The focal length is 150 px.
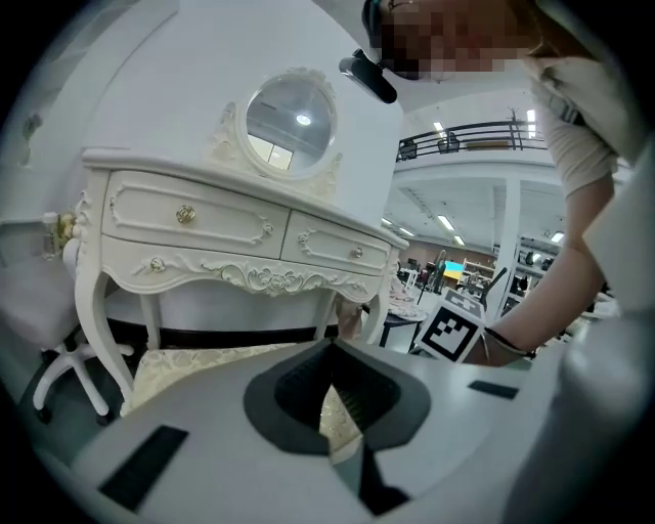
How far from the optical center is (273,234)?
0.330m

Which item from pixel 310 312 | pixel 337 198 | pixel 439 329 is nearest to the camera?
pixel 439 329

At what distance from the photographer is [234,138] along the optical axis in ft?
1.578

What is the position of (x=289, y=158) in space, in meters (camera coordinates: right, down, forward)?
(-0.184, -0.507, 0.654)

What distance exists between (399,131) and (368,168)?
588mm

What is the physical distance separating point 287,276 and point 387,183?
104.6 centimetres

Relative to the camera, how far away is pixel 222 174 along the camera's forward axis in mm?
222

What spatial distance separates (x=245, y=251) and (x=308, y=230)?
0.152m

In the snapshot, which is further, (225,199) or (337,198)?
(337,198)

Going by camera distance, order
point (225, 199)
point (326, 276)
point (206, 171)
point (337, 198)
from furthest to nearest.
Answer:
point (337, 198) > point (326, 276) > point (225, 199) > point (206, 171)

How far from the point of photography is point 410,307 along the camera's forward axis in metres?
0.749

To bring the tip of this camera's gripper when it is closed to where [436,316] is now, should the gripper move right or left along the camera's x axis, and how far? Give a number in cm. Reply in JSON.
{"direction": "right", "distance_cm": 12.1}

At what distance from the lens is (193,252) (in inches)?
9.42

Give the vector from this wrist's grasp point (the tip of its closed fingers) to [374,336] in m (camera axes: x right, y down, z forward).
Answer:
(0.198, 0.271, 0.518)

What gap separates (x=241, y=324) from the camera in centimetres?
73.9

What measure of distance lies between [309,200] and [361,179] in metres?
0.704

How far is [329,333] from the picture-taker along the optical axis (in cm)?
100.4

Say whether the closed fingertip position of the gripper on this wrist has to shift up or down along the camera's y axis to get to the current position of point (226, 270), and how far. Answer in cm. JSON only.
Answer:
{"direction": "up", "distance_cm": 3.7}

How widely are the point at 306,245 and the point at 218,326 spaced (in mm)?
702

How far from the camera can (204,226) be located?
24.0cm

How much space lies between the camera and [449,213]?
3.494 m

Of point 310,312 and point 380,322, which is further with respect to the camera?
point 310,312

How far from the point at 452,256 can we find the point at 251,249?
720.2cm

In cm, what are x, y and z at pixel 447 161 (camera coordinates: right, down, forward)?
(200.3, -169.2, 190.8)

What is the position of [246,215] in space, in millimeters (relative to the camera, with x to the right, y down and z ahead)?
(-164, -96, 285)

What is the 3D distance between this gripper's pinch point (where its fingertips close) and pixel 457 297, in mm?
179

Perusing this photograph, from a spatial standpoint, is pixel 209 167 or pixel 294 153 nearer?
pixel 209 167
